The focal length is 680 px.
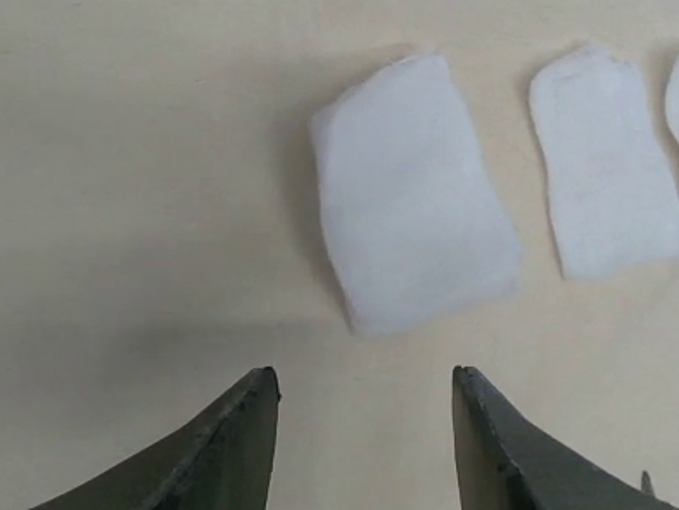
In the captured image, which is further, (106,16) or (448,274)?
(448,274)

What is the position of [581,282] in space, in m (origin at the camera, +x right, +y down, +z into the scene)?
(0.082, 0.009, 0.221)

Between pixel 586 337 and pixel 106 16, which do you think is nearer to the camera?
pixel 106 16

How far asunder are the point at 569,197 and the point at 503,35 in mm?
55

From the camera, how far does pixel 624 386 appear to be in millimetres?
238

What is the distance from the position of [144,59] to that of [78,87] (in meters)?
0.016

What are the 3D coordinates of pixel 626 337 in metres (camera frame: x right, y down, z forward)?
(0.104, 0.030, 0.234)

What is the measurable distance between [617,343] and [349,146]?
12.6 centimetres

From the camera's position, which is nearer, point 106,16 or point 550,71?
point 106,16

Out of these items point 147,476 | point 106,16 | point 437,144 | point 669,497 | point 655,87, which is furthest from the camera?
point 669,497

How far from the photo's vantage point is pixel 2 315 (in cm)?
16.1

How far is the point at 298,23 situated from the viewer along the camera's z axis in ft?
0.565

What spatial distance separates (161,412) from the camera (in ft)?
0.585

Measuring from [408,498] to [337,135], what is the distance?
4.57 inches

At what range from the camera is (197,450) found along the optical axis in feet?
0.324

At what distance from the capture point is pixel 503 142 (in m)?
0.201

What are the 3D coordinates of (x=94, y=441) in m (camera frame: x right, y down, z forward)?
(-0.061, 0.047, 0.174)

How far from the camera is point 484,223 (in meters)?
0.202

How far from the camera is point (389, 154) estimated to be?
18.6 cm

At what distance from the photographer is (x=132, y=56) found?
0.160 metres

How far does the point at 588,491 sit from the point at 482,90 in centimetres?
14.0

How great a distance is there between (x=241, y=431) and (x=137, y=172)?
3.04 inches

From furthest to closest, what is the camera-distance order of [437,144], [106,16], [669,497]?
[669,497], [437,144], [106,16]
